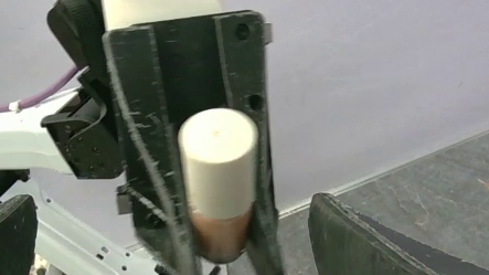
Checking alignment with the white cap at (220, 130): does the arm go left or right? Relative to my fingers, the white cap at (220, 130) is on my right.
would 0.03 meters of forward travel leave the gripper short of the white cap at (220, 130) No
